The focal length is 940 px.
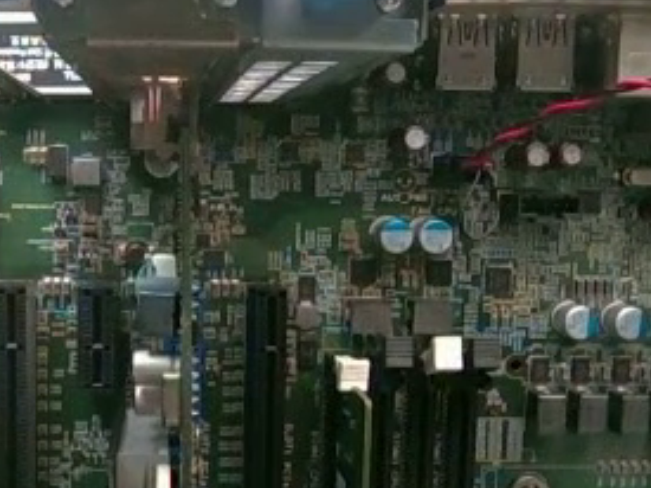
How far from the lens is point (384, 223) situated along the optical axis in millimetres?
228

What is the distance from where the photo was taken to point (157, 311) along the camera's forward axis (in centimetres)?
16.8

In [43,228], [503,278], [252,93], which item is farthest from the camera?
[503,278]

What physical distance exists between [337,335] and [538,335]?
0.050 metres

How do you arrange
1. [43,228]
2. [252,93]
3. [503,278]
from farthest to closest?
[503,278] → [43,228] → [252,93]

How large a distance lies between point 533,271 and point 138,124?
0.117 metres

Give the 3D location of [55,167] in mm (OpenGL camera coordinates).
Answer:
(-65, 19, -219)

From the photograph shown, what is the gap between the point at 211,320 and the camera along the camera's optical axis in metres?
0.227

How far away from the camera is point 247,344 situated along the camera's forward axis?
0.229 metres

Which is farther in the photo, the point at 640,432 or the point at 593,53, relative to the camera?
the point at 640,432

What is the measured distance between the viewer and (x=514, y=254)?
240 mm

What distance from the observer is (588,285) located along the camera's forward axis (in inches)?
9.58

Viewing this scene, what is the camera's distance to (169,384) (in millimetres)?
167

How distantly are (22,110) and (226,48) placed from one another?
0.118 metres

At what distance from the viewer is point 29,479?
0.222 m

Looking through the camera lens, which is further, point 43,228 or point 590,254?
point 590,254

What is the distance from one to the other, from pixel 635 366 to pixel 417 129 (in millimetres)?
82

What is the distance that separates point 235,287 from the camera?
22.8cm

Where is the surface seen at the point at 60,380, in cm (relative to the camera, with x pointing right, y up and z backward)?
(-6.5, -3.4, -22.3)

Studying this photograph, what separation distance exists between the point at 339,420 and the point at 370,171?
0.060 m

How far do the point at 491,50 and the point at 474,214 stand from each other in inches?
1.59

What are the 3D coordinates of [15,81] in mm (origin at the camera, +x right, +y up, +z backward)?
(-62, 33, -182)

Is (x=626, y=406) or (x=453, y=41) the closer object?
(x=453, y=41)
